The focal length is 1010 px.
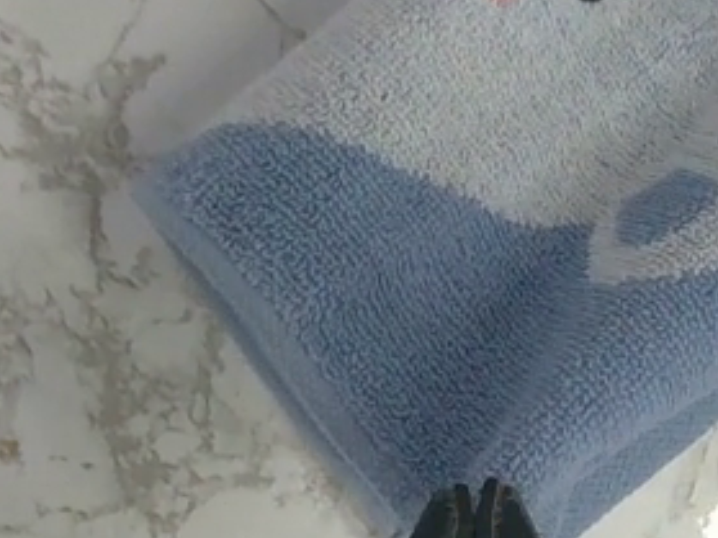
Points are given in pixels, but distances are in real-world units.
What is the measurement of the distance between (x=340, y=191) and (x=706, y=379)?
0.072 meters

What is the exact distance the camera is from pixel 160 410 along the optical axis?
21.7 centimetres

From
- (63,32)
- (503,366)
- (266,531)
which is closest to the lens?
(503,366)

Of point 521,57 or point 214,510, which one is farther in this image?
point 214,510

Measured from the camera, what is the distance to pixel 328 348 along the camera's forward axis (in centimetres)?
18.1

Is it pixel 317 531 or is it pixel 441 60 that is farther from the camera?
pixel 317 531

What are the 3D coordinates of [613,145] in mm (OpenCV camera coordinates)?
(50, -24, 196)

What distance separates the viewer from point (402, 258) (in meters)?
0.186

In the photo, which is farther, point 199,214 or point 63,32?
point 63,32

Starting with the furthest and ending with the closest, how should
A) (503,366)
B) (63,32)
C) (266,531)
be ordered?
(266,531)
(63,32)
(503,366)

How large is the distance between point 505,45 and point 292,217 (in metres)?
0.052

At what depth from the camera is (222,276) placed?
184mm

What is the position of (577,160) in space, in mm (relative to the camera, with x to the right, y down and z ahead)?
(42, -21, 195)

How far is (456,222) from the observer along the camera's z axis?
189 mm

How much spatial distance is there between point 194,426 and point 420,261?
0.219 ft

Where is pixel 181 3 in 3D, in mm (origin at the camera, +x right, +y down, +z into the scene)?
(-34, -51, 208)

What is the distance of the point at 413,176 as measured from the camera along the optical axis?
0.188 meters

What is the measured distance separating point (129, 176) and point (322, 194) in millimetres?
47

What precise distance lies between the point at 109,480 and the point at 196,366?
3.0cm

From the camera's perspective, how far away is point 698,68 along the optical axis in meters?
0.199

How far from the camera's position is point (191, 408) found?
218 millimetres

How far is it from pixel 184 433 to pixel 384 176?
0.074m

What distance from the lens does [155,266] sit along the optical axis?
213 mm
